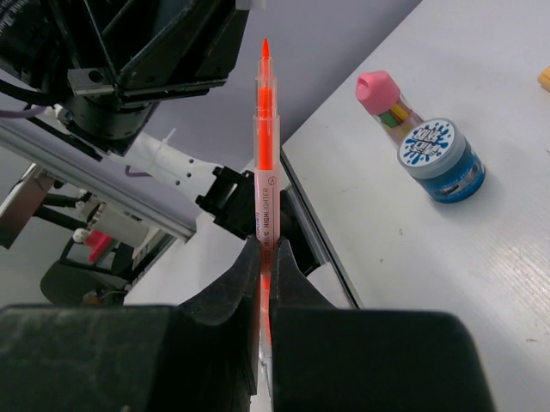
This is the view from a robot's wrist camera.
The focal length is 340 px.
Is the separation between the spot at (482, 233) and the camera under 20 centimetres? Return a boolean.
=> false
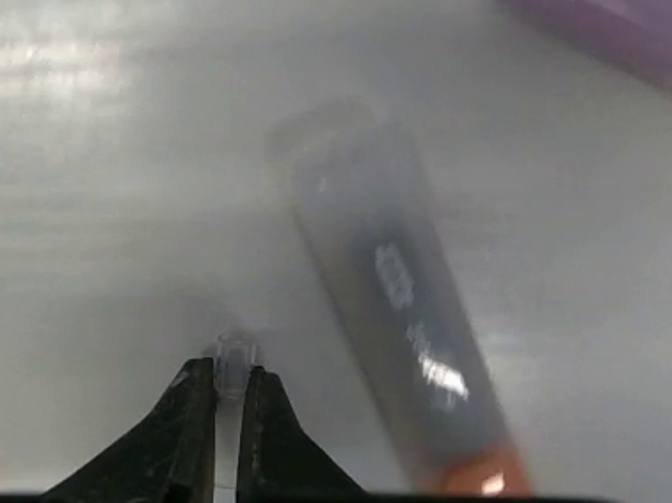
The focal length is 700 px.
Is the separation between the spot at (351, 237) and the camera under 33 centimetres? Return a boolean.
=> true
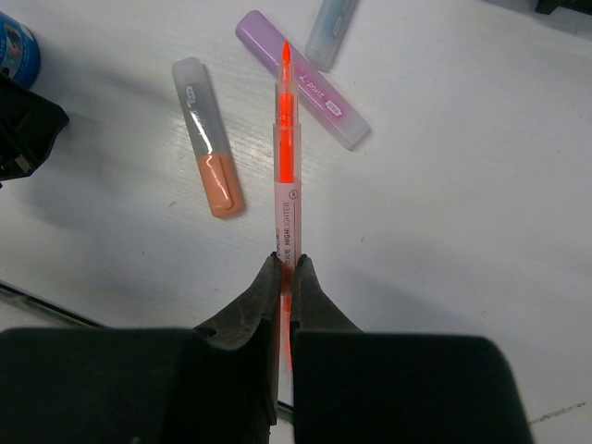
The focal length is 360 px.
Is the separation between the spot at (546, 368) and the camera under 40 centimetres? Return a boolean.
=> true
